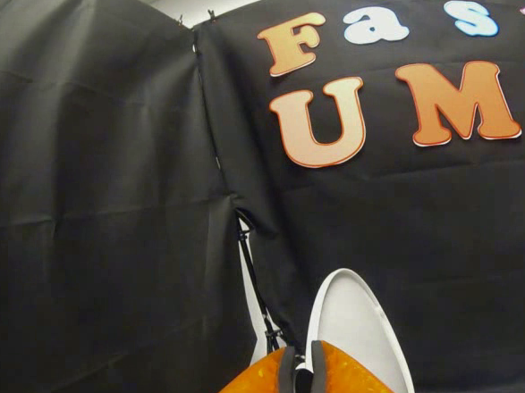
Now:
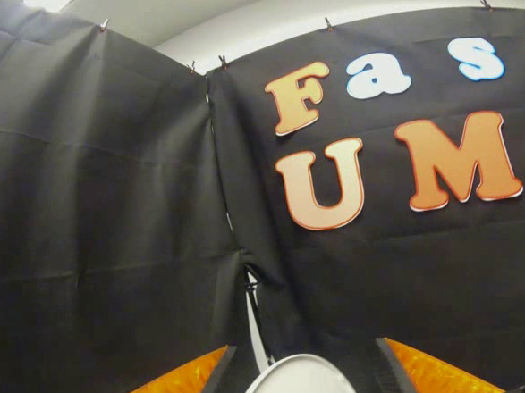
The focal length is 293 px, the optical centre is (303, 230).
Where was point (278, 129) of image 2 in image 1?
[273, 71]
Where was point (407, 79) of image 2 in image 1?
[405, 30]
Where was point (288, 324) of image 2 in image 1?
[283, 276]
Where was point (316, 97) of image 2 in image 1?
[312, 42]
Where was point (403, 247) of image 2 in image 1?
[406, 186]
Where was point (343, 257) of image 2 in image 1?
[343, 196]
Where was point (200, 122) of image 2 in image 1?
[188, 69]
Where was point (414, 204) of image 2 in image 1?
[417, 140]
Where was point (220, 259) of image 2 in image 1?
[210, 204]
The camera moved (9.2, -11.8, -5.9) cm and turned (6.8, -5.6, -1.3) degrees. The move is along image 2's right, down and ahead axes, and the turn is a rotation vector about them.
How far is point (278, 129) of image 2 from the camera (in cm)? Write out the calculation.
In image 1: (273, 71)
Lens distortion: too large to triangulate
Depth ≈ 115.0 cm
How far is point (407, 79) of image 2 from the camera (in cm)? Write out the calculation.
In image 1: (405, 30)
Lens distortion: too large to triangulate
Depth ≈ 90.6 cm
